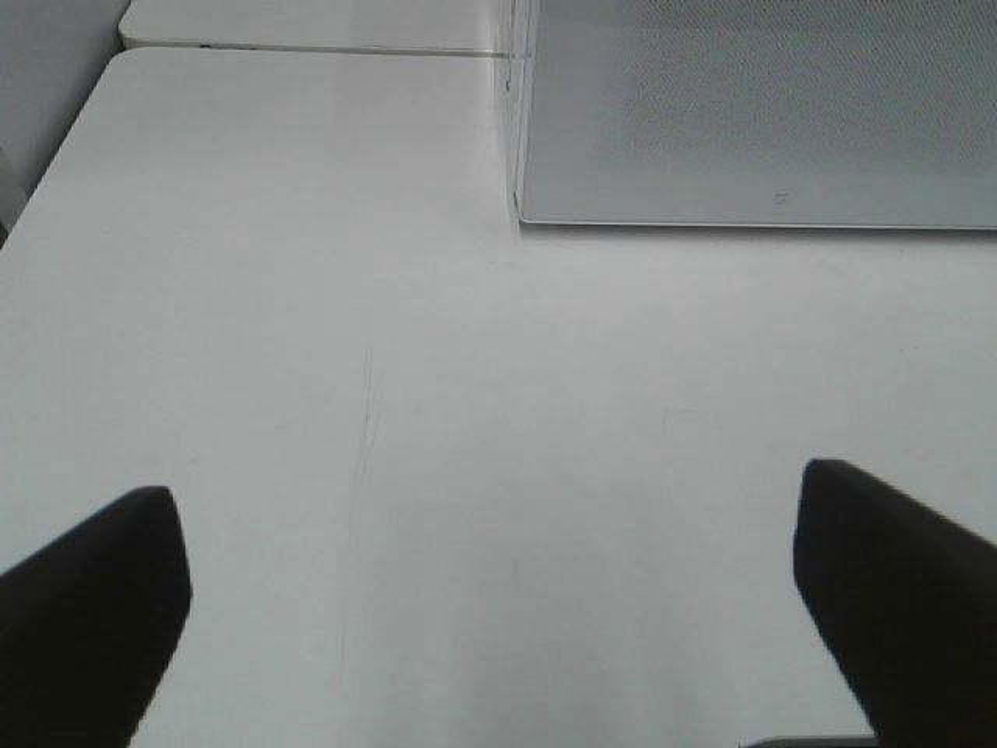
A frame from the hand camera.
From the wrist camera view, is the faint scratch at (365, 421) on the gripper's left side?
yes

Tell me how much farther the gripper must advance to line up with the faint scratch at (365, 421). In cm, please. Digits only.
30.5

